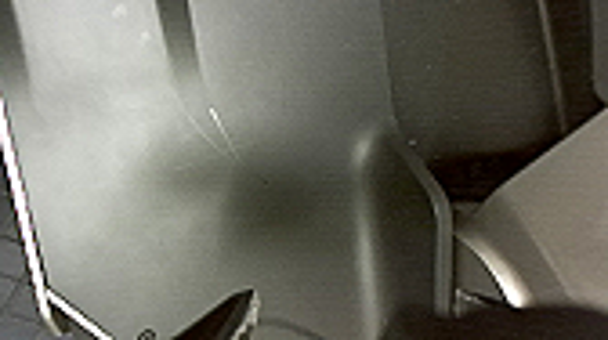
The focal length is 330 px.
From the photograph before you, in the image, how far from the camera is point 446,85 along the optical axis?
0.273 meters

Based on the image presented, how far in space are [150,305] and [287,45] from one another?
0.578 feet

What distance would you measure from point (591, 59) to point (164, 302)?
0.383m

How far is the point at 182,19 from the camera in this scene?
0.592 feet

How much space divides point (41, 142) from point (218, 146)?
89 millimetres

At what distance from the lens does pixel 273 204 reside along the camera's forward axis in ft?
0.669

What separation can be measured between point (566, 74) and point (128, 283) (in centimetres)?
38.6

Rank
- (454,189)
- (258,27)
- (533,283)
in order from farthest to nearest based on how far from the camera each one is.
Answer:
(454,189) > (258,27) > (533,283)

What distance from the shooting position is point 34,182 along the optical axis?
6.57 inches

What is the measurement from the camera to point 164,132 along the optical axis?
7.22 inches

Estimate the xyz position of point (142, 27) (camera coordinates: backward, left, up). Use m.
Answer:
(-0.175, 0.085, 0.083)

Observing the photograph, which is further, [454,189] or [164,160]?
[454,189]

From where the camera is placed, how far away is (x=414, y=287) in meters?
0.208

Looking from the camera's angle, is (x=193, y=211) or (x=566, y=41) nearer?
(x=193, y=211)

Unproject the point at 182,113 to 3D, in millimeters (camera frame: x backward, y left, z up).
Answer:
(-185, 67, 38)

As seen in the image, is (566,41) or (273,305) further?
(566,41)

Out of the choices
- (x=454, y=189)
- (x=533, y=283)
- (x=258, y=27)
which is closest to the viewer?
(x=533, y=283)

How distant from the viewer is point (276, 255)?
0.207 meters

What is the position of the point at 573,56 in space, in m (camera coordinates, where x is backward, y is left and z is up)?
(-0.284, -0.242, 0.109)

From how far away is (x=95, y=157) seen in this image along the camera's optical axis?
17.4cm

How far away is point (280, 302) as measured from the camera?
0.211 m

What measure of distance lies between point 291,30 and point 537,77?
0.788ft

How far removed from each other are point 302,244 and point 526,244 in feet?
0.405
